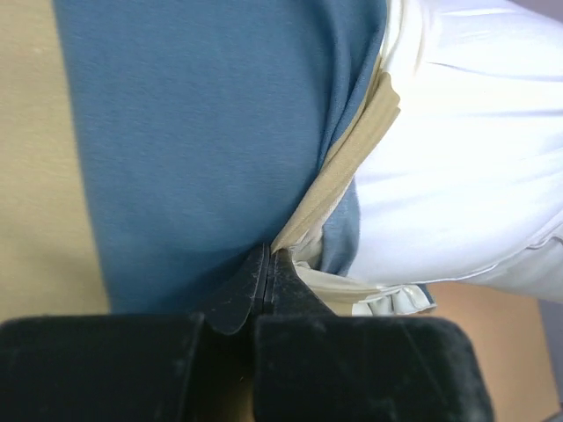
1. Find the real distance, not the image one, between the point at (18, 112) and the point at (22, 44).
2.3 cm.
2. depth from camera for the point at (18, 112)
11.9 cm.
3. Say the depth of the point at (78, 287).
13.1 cm.
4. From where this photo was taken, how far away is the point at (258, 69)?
14.1 cm.
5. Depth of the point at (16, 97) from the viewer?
11.8 cm.
